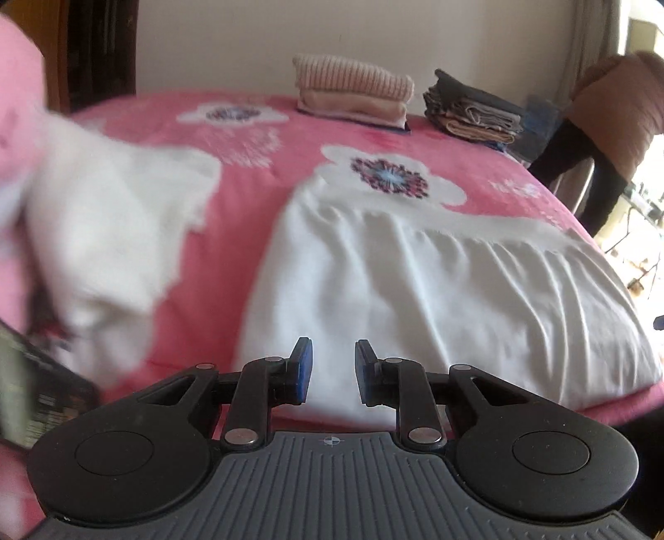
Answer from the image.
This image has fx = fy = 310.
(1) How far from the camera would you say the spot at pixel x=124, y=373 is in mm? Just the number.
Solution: 165
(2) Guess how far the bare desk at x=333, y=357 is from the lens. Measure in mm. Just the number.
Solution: can't see any bare desk
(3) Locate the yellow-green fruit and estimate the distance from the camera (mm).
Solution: not in view
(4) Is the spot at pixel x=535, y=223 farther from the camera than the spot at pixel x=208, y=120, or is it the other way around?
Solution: spot at pixel x=208, y=120
